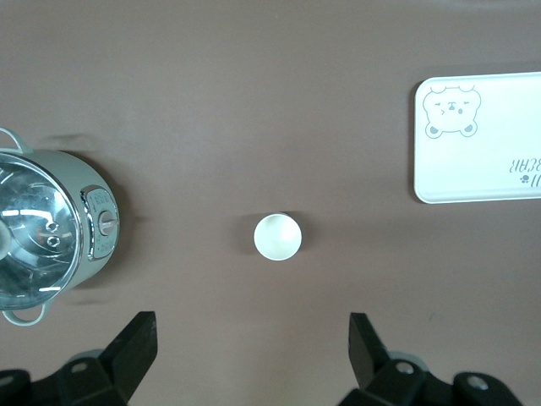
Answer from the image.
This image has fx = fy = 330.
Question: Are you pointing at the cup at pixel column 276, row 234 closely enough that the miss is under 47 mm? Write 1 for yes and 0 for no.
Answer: 1

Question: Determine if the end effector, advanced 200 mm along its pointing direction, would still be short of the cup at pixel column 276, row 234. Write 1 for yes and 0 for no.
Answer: 1

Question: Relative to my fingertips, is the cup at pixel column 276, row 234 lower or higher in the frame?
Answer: higher

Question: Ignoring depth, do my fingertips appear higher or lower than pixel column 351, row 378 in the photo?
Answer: higher

